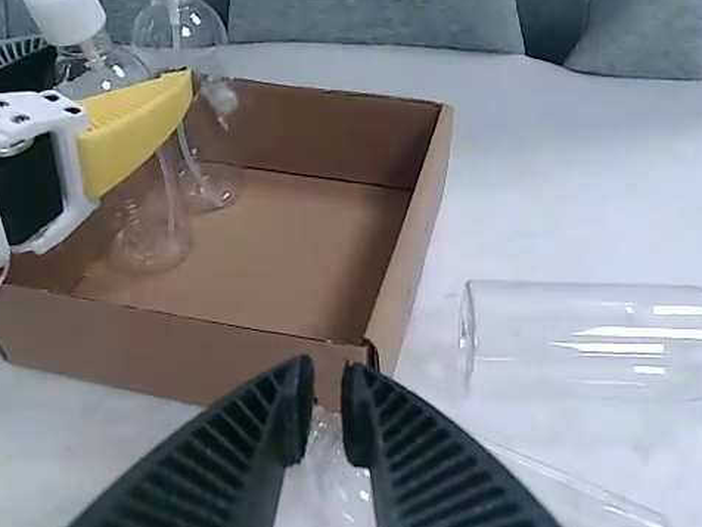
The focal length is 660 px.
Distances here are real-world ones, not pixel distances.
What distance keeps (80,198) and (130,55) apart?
0.073 metres

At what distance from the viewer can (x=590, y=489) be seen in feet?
0.798

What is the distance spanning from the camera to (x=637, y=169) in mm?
400

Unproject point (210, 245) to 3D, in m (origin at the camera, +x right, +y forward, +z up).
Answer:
(-0.074, 0.348, 0.009)

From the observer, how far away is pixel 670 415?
26.7 cm

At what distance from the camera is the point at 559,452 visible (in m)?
0.254

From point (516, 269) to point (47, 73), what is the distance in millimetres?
230

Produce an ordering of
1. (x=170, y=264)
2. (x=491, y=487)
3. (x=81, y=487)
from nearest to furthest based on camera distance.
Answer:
(x=491, y=487)
(x=81, y=487)
(x=170, y=264)

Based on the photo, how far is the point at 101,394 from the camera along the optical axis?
0.276 metres

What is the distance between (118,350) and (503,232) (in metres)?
0.203

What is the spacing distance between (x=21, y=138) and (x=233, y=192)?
6.53 inches

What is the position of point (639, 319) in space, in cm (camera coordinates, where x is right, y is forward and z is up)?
(13.2, 30.3, -2.6)

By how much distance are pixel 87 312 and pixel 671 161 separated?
1.124ft

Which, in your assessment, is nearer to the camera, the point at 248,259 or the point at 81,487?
the point at 81,487

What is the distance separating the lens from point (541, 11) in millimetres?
473

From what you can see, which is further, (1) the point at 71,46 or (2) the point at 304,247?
(2) the point at 304,247

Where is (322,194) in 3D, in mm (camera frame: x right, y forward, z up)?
(-16, 381, 40)

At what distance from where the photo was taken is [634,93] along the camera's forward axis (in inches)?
18.27

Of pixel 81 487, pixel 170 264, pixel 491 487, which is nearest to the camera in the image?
pixel 491 487

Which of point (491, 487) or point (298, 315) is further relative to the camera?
point (298, 315)

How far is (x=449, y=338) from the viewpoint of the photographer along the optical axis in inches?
11.65

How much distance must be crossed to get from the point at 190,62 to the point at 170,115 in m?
0.066

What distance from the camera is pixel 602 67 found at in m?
0.477
